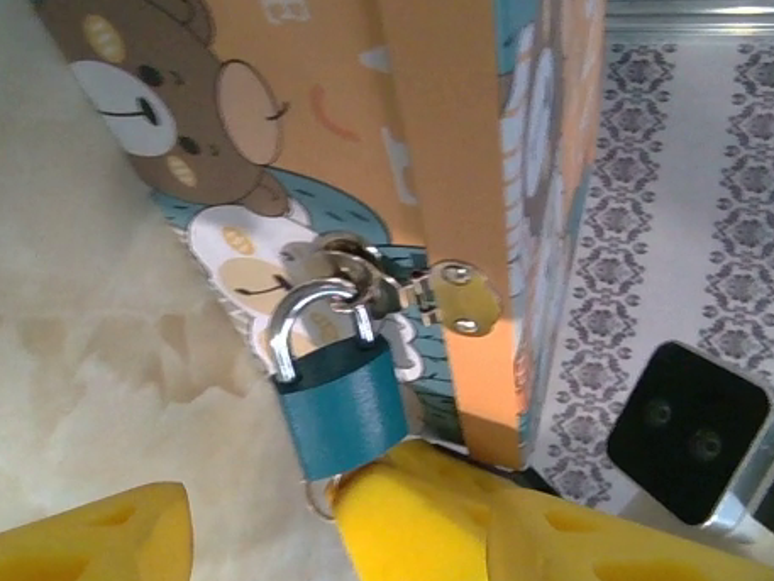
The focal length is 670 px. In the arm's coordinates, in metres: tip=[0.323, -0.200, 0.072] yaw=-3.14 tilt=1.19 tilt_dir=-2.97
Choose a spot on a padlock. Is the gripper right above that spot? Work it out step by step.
Padlock: pixel (342, 400)
Going straight down, the gripper lands at: (29, 434)
Gap right in the image ≈ 0.036 m
Gap up in the image ≈ -0.001 m
Image right, in the arm's axes = (cos(yaw), sin(yaw)) = (cos(-3.14), sin(-3.14)) = (-1.000, -0.002)
Image up, in the arm's axes = (-sin(yaw), cos(yaw)) = (0.002, -1.000)
Move = gap right × image right + gap up × image up = 0.036 × (-1.000, -0.002) + (-0.001) × (0.002, -1.000) = (-0.036, 0.001) m
New position = tip + move = (0.323, -0.200) + (-0.036, 0.001) = (0.287, -0.199) m
Distance to move = √((-0.036)² + 0.001²) = 0.036 m
Lined up (within 0.02 m)? 0.036 ≥ 0.02, so no
